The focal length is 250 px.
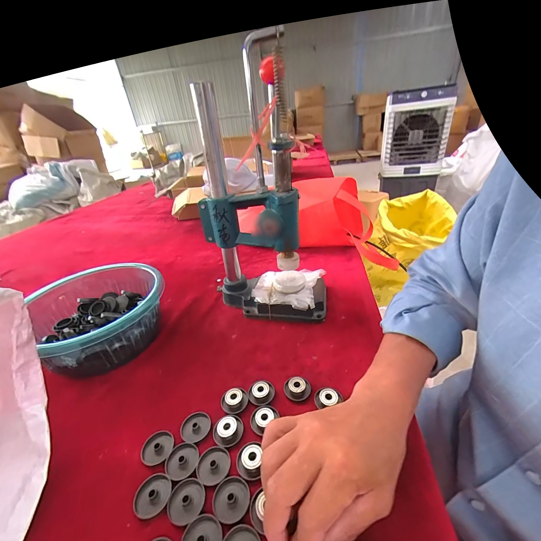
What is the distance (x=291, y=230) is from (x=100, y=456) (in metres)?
0.36

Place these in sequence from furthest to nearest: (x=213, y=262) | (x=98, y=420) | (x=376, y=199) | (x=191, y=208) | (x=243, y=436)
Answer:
(x=376, y=199) → (x=191, y=208) → (x=213, y=262) → (x=98, y=420) → (x=243, y=436)

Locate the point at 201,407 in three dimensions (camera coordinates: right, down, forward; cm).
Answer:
(-8.5, 16.9, 31.4)

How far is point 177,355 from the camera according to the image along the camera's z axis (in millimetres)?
391

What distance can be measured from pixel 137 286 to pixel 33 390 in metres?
0.24

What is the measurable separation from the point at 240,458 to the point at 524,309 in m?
0.31

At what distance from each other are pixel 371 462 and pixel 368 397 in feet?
0.21

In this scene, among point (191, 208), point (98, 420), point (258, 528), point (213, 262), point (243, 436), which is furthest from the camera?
point (191, 208)

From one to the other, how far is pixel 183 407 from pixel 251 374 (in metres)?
0.09

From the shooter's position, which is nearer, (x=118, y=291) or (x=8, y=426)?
(x=8, y=426)

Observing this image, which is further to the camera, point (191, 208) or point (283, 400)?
point (191, 208)

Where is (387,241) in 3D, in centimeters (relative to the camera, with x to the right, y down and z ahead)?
(51.0, -12.8, 110.8)

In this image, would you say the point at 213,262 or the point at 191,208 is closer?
the point at 213,262

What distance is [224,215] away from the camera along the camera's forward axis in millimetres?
402

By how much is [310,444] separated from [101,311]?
15.54 inches

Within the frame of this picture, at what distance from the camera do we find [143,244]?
805 millimetres

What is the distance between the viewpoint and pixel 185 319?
1.529 ft

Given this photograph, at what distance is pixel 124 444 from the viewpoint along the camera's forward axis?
0.939ft

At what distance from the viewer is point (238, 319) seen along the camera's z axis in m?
0.46

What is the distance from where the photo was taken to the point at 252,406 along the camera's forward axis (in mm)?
309

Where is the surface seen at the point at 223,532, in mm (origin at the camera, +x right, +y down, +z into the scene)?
(-39, 221, 214)

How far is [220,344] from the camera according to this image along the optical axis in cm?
40.7

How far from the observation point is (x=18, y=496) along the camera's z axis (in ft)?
0.79
